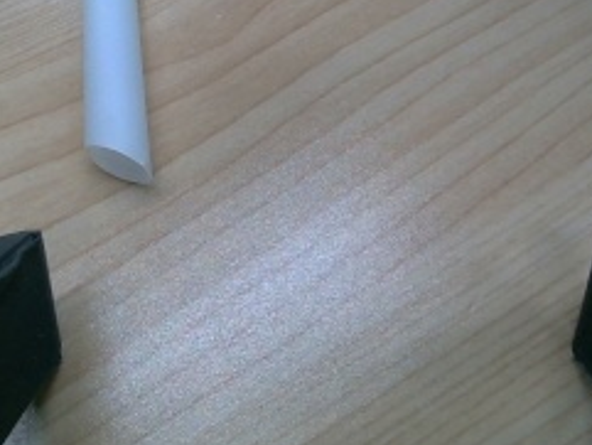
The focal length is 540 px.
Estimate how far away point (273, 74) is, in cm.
12.0
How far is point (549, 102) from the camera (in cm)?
11.9
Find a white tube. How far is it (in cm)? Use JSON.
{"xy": [114, 77], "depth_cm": 10.7}
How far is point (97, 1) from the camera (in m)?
0.12
